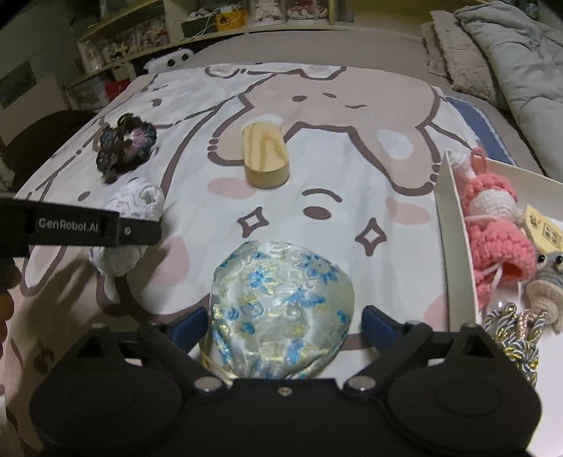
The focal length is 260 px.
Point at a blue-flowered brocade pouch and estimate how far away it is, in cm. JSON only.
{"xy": [282, 309], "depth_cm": 12.3}
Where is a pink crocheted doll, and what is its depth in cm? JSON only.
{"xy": [493, 224], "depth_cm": 15.2}
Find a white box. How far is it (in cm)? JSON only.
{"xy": [444, 210], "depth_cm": 19.4}
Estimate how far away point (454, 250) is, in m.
0.162
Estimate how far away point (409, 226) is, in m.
0.207
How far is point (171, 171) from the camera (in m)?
0.265
